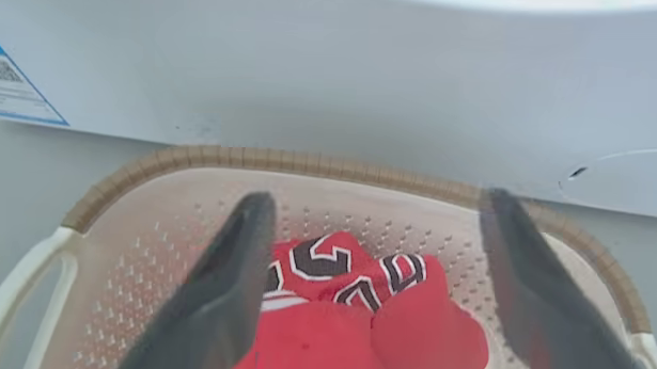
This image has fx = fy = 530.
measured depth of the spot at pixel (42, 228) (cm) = 43
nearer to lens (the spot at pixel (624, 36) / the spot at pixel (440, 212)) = spot at pixel (624, 36)
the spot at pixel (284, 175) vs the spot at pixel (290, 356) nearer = spot at pixel (290, 356)
